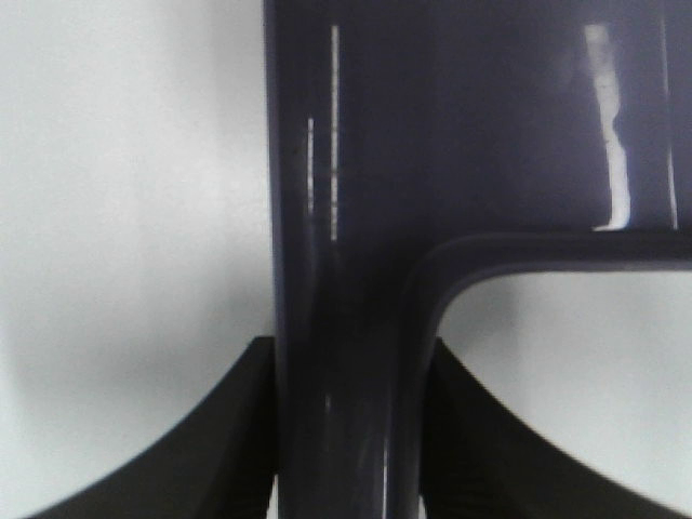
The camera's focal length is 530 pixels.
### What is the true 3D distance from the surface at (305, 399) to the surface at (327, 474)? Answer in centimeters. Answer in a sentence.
It comes to 1.9cm.

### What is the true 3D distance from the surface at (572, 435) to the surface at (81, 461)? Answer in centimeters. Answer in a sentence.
It comes to 11.8cm.

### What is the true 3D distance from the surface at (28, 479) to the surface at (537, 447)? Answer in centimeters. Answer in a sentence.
It comes to 11.8cm.

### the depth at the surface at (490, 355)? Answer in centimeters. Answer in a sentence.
I'd estimate 12.6cm.

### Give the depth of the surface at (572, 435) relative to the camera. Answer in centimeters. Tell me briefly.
Roughly 13.1cm.

